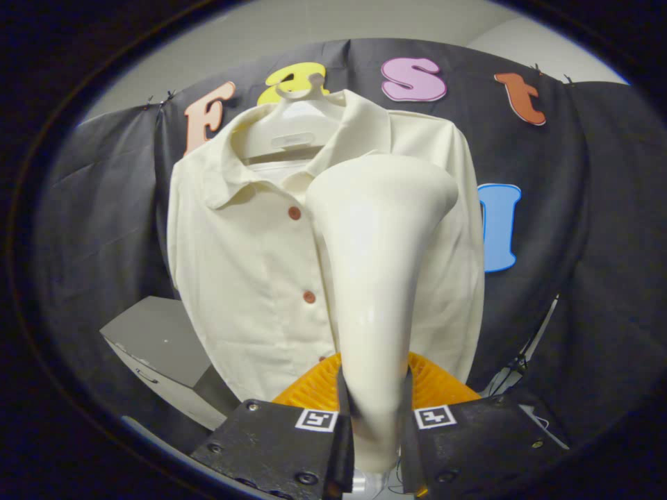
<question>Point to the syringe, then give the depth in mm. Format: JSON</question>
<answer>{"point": null, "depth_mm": null}</answer>
<question>Say how much deeper the shirt at (254, 278) sits than the spot at pixel (420, 135). Give it in mm. Format: JSON</question>
<answer>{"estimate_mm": 46}</answer>
